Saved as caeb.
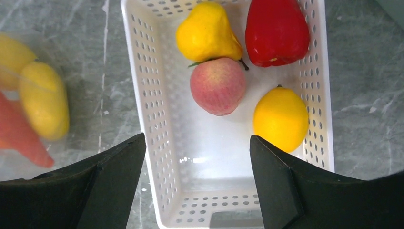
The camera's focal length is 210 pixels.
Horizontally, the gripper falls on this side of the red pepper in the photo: left
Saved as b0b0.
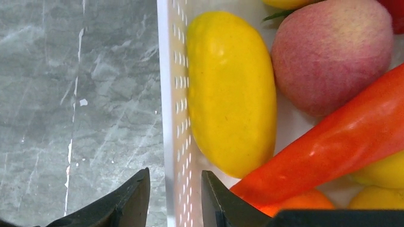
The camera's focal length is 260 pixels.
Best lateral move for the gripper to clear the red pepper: left.
